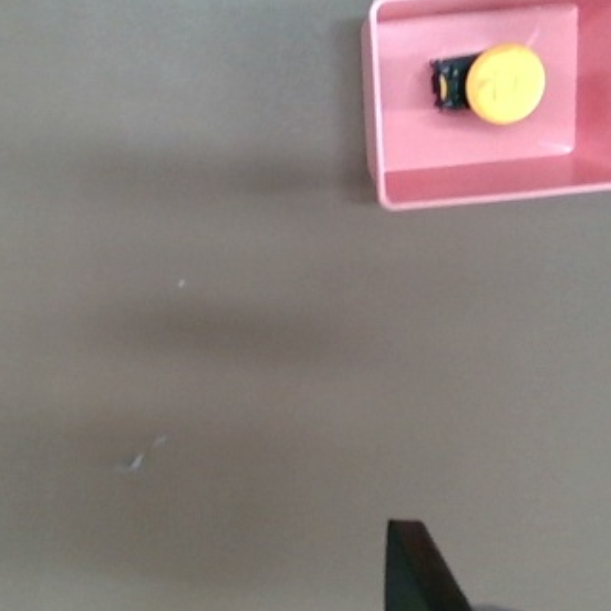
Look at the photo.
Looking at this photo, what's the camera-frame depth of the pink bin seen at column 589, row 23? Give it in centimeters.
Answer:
42.2
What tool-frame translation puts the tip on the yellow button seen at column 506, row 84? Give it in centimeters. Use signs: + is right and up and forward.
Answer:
[15.2, 12.9, 21.4]
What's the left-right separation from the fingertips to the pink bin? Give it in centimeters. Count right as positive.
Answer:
22.4
